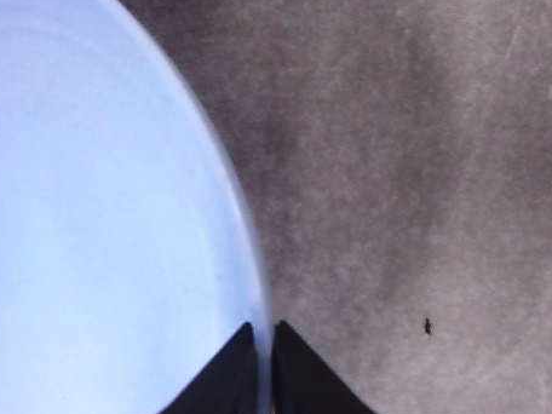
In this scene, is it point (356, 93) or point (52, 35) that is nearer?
point (52, 35)

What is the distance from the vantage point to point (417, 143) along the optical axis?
19.4 centimetres

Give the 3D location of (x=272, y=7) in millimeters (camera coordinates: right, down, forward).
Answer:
(-1, -77, 213)

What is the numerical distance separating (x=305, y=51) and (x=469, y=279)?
10.2 centimetres

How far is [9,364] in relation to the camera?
18.3 centimetres

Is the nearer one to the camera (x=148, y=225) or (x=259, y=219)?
(x=148, y=225)

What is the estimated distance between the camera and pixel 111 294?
6.32 inches

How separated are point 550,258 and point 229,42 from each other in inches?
5.54

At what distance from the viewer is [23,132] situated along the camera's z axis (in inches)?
6.40

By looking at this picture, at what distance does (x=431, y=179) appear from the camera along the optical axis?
0.19 meters

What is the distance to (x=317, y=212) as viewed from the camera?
0.673 ft

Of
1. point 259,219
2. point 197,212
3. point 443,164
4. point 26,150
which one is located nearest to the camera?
point 197,212

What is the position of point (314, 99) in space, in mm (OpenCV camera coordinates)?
(14, -40, 207)

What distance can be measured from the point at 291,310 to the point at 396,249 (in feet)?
0.15

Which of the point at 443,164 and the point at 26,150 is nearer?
the point at 26,150

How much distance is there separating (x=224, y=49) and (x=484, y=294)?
5.28 inches

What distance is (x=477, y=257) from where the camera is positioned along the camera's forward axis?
186 millimetres

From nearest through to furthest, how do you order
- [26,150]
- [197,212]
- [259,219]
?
1. [197,212]
2. [26,150]
3. [259,219]

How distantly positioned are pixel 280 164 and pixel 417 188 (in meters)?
0.05

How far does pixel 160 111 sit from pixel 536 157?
12.3 centimetres

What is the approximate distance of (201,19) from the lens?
0.734 feet

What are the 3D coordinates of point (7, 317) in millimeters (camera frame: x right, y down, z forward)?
(-89, 37, 181)

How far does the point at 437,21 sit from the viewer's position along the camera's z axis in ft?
0.63
